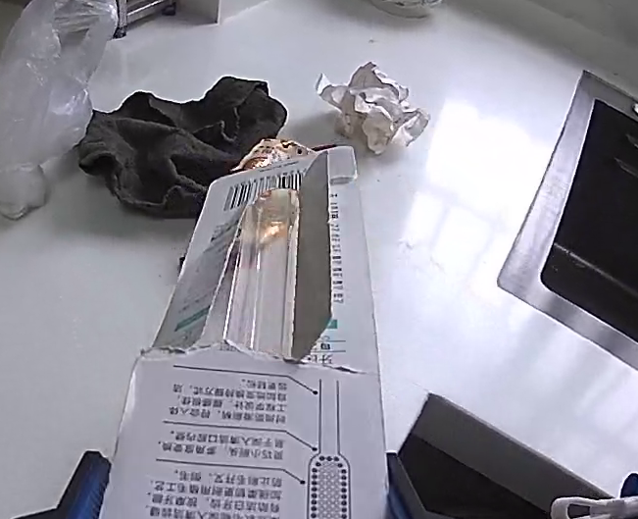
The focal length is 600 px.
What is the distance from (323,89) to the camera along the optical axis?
1.312 feet

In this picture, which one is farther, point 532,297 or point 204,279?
point 532,297

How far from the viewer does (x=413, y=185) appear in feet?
1.293

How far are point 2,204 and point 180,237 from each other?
0.338 ft

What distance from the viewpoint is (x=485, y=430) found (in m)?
0.273

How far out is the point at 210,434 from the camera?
0.110 metres

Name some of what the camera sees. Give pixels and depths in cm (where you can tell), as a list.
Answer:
- crumpled white paper ball [373, 109]: 39.2 cm
- clear plastic bag [35, 99]
- crumpled dark grey cloth [182, 138]: 33.7 cm

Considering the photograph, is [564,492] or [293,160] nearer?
[293,160]

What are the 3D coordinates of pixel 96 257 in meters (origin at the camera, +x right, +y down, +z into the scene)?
(-0.115, -0.002, 0.298)

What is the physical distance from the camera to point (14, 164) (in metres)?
0.287

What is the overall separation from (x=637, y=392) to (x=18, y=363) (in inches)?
12.87

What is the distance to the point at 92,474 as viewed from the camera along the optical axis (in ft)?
0.325

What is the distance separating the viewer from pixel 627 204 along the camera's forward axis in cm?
63.2

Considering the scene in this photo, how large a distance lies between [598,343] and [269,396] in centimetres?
27.1

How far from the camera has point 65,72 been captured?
0.275 metres

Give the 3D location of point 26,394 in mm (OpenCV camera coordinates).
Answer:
(-126, 58, 234)

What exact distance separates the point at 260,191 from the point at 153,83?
29.4 centimetres

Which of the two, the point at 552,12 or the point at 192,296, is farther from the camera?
the point at 552,12
